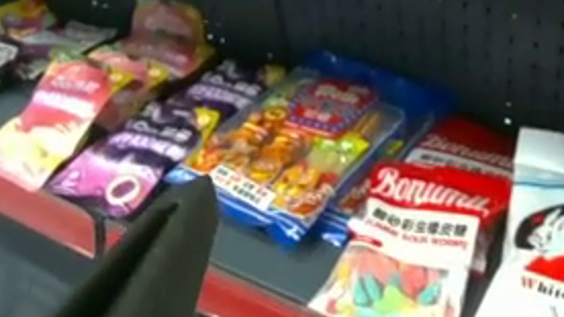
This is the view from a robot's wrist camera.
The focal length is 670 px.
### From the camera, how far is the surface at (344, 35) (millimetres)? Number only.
745

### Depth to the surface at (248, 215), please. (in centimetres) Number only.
59.8

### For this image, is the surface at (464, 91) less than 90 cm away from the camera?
yes

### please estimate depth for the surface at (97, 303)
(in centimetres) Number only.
9.8

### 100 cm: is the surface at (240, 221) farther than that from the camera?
no

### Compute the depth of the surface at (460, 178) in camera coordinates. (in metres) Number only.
0.559

